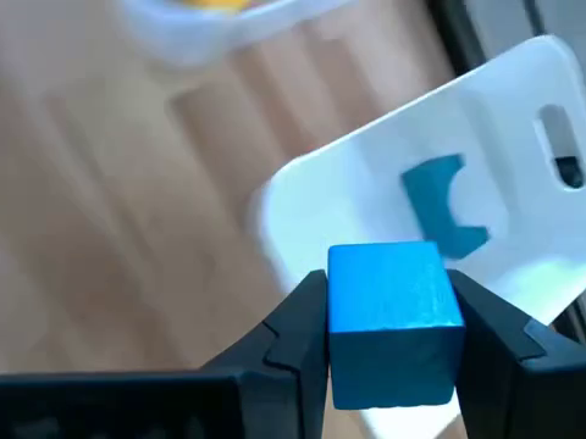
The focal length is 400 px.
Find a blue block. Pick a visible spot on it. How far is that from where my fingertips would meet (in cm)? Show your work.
Where the fingertips would meet: pixel (383, 288), depth ≈ 10.9 cm
Blue block: pixel (394, 315), depth ≈ 8.2 cm
Forward = object depth - fingertip depth = 8.2 - 10.9 = -2.7 cm
Right of the fingertips ≈ 0.0 cm
Down from the fingertips ≈ 0.1 cm
Straight-line distance = √(forward² + right² + down²) = √((-2.7)² + 0.0² + 0.1²) = 2.7 cm
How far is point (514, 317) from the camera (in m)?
0.076
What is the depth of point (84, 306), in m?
0.188
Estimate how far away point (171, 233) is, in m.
0.204
